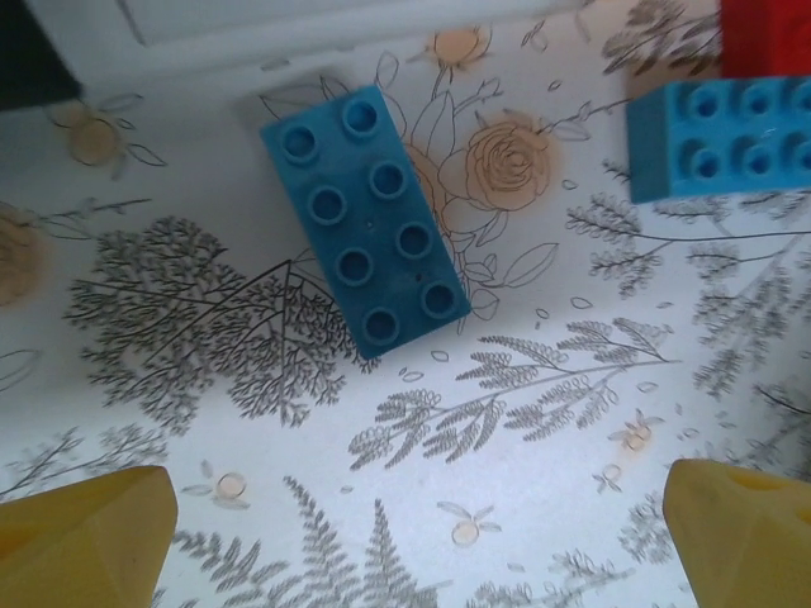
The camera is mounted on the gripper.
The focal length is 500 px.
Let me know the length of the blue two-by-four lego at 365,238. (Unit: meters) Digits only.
0.063
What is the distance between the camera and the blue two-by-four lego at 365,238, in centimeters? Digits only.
12.4
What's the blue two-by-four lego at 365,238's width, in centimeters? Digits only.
3.1
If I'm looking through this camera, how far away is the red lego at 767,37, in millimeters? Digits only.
140
